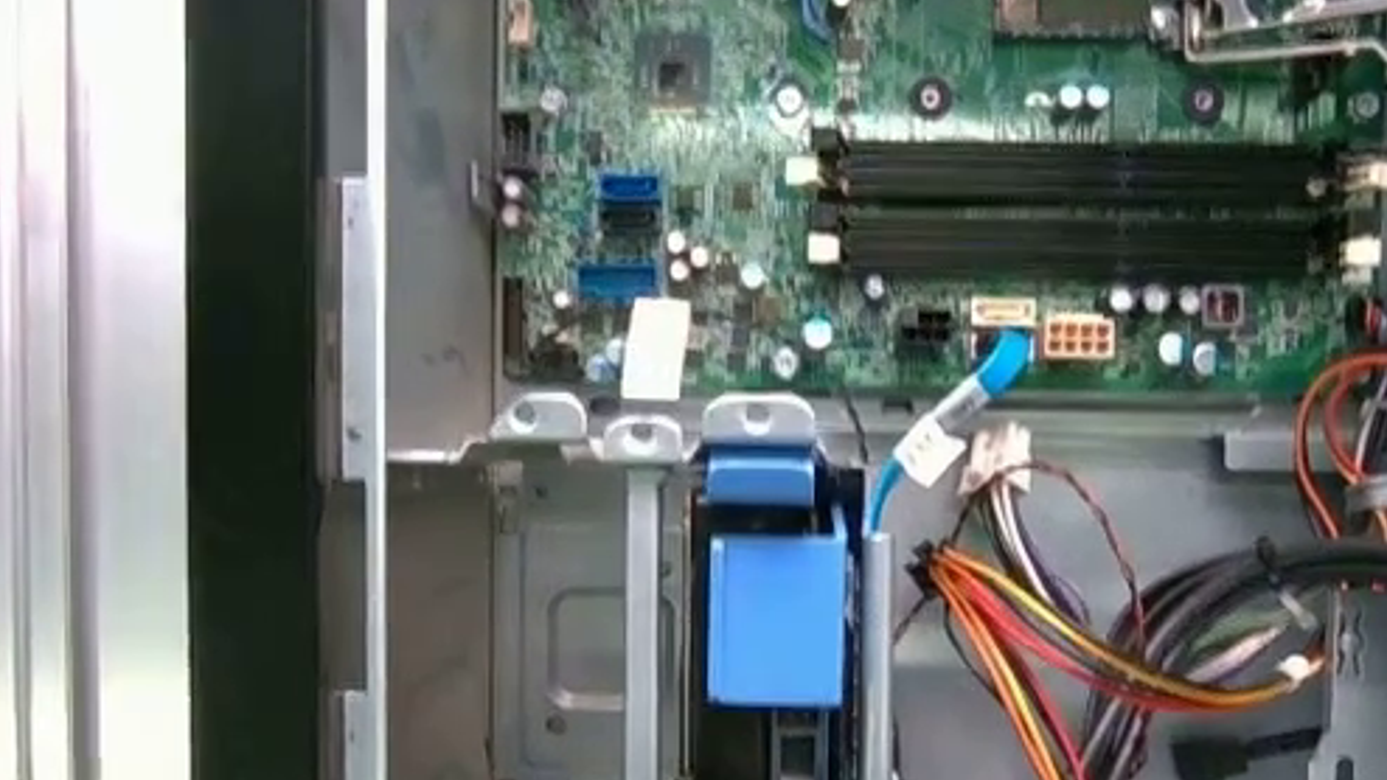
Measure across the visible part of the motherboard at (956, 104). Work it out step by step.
Actual size ≈ 24.0 cm
Opposite edges: (504, 102), (1383, 107)
Apparent size = √((1383 - 504)² + (107 - 102)²) = 879 px
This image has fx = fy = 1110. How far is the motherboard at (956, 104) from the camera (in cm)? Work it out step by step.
Depth = focal length × actual size / apparent size = 1110 × 24.0 / 879 = 30.3 cm
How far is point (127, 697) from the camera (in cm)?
34.0
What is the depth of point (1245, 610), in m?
0.300
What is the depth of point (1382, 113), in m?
0.300
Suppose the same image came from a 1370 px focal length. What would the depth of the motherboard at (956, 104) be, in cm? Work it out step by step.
Depth = focal length × actual size / apparent size = 1370 × 24.0 / 879 = 37.4 cm
